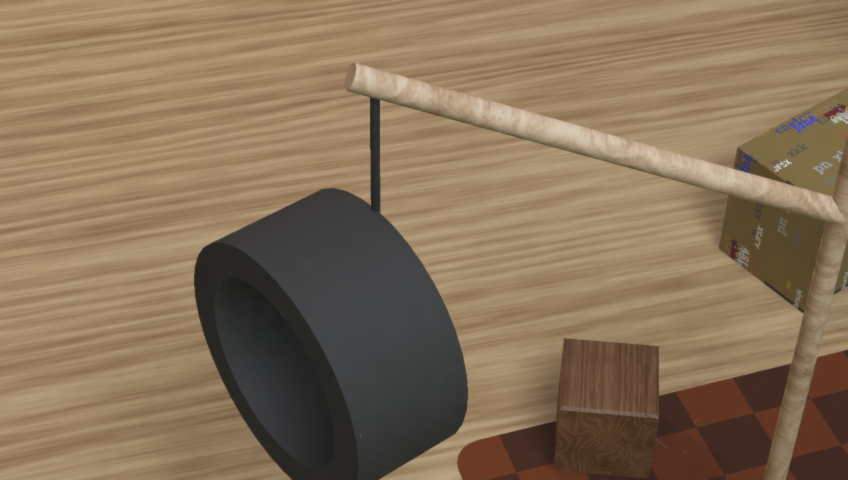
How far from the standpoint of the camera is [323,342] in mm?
542

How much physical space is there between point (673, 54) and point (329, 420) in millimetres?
554

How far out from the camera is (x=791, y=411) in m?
0.676

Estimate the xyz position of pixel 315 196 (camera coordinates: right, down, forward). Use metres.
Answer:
(-0.039, -0.016, 0.592)

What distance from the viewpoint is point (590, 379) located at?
81.5 centimetres

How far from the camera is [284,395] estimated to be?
0.626 metres

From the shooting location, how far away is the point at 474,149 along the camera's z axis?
1023 millimetres

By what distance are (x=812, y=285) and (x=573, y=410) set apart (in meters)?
0.198

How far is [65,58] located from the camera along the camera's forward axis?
1.087m

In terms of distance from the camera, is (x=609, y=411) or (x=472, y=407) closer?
(x=609, y=411)

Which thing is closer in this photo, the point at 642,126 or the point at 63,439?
the point at 63,439

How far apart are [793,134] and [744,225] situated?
5.8cm

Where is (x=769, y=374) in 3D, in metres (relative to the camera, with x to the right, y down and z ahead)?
(0.186, 0.073, 0.886)

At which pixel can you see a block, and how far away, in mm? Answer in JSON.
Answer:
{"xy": [607, 408], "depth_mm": 801}

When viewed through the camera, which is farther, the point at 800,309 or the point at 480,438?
the point at 800,309

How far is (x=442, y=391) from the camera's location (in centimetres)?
56.8

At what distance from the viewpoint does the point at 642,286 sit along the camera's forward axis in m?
0.936

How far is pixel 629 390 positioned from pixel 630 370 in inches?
0.53
